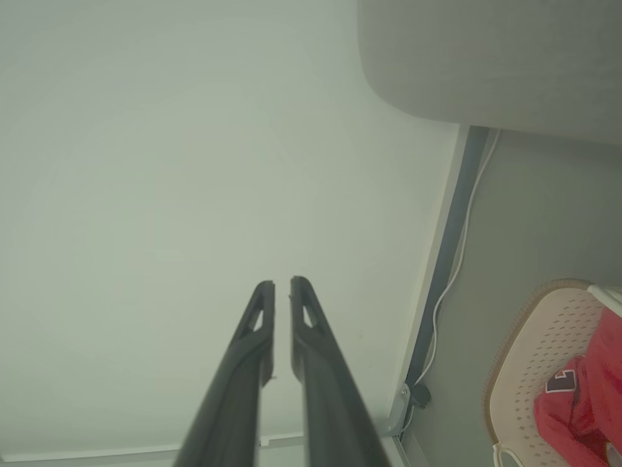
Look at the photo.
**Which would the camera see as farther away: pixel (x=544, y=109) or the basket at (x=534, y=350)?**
basket at (x=534, y=350)

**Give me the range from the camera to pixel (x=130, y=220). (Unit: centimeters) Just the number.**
60.9

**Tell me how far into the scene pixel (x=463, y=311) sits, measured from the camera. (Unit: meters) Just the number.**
0.785

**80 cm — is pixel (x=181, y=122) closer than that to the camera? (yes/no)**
yes

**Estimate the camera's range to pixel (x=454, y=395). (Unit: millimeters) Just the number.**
815

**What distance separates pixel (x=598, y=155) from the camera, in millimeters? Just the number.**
491

